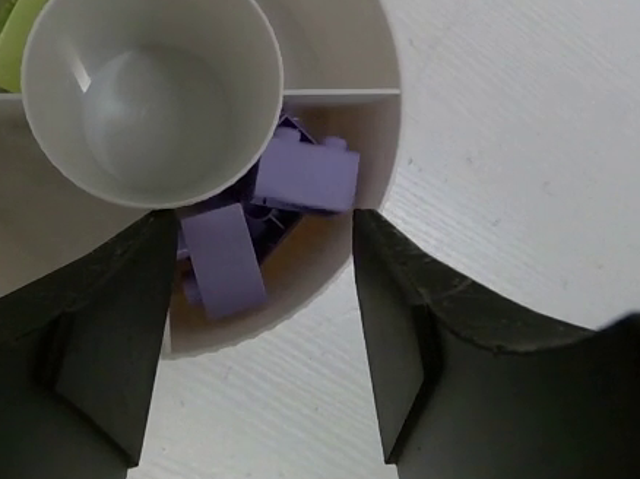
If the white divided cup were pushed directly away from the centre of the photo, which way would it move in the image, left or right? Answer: left
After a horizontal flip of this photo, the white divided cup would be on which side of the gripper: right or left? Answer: right
